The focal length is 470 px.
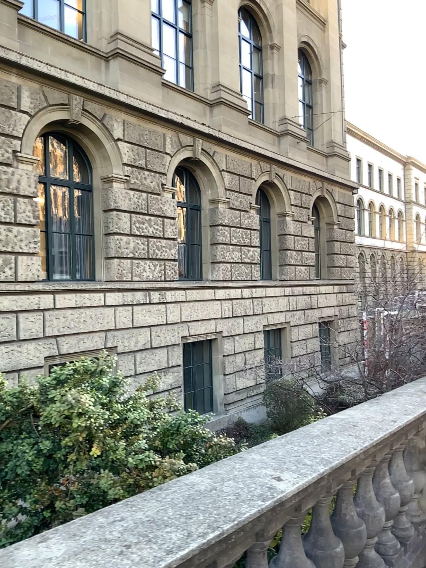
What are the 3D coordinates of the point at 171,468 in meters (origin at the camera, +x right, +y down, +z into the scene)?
(-0.19, 0.87, 2.14)

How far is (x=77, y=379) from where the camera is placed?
2.42m

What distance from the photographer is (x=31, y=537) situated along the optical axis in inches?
47.3

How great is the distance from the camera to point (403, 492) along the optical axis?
292 cm

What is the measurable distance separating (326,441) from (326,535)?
457mm

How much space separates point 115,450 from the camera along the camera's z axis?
7.52ft

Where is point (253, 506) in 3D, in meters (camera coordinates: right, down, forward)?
(0.12, 0.66, 1.36)

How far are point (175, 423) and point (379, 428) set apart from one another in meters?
1.03

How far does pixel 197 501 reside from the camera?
1363 mm

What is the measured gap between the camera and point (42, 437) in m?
2.40

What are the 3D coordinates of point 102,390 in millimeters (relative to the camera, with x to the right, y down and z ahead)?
(-597, 612, 2553)

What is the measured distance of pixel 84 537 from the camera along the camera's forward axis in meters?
1.14

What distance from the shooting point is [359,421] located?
227 cm

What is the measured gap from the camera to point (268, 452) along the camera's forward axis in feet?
5.97
